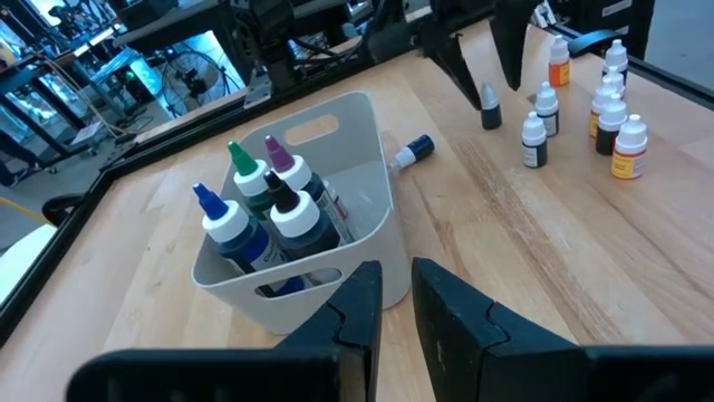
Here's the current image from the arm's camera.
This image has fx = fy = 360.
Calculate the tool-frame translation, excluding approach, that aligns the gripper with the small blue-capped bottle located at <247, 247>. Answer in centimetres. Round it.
left 8 centimetres / down 5 centimetres
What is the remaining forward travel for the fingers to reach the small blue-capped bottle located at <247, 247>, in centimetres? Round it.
12 centimetres
